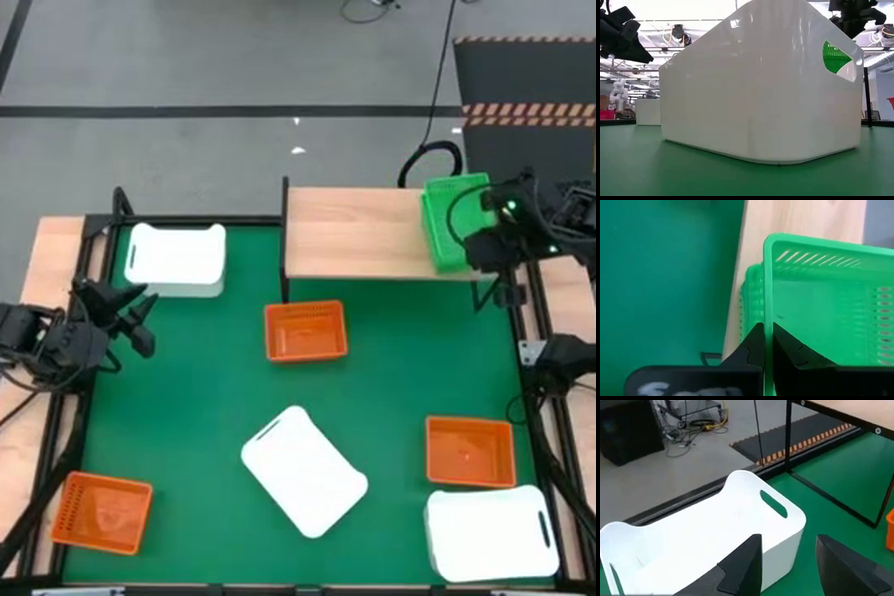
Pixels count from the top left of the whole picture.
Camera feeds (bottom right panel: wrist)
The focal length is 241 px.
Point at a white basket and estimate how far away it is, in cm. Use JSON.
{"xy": [699, 542], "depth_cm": 33.5}
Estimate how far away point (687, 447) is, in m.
2.48
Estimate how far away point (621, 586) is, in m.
0.24
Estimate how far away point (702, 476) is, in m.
2.07
